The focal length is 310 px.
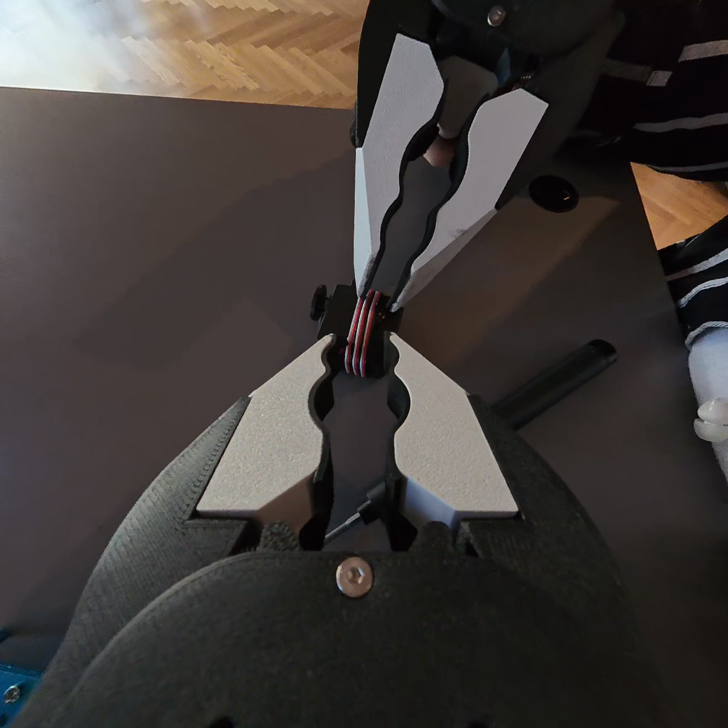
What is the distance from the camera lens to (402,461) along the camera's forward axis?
0.242 feet

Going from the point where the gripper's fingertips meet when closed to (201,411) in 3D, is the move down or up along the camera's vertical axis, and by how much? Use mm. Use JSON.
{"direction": "down", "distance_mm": 40}

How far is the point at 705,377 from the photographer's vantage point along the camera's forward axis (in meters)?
0.168

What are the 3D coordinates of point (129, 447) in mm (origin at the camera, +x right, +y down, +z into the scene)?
(-120, 43, 157)

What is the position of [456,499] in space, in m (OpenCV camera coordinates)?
(0.020, 0.029, 0.065)

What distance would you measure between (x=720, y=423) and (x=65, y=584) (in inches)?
12.29

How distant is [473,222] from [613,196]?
17.1 centimetres

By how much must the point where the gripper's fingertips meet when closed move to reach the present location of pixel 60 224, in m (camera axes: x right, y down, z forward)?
(-0.199, -0.078, 0.049)

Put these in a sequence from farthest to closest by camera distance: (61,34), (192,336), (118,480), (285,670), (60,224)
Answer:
(61,34), (60,224), (192,336), (118,480), (285,670)

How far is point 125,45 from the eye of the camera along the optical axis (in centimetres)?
194.4

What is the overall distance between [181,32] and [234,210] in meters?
2.960

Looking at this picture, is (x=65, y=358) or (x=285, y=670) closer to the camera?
(x=285, y=670)

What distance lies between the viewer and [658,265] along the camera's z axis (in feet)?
0.667

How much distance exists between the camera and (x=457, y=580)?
0.049 m

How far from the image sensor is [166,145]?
22.7 cm

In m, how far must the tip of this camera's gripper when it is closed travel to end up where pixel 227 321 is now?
0.087

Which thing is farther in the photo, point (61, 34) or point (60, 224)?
point (61, 34)

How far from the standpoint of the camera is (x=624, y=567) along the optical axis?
0.145m

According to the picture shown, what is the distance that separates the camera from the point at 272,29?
2054 mm

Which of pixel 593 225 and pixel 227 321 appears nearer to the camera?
pixel 227 321

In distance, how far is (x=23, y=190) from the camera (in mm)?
210

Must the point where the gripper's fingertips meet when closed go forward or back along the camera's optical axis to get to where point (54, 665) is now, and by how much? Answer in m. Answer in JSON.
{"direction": "back", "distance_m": 0.108}

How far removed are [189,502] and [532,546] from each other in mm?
70

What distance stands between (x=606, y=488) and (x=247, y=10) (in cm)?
332.9

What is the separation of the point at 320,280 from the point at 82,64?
9.780ft

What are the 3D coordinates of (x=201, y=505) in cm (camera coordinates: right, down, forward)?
(-3.5, 3.0, 6.5)

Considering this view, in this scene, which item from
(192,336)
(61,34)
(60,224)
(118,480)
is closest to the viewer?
(118,480)
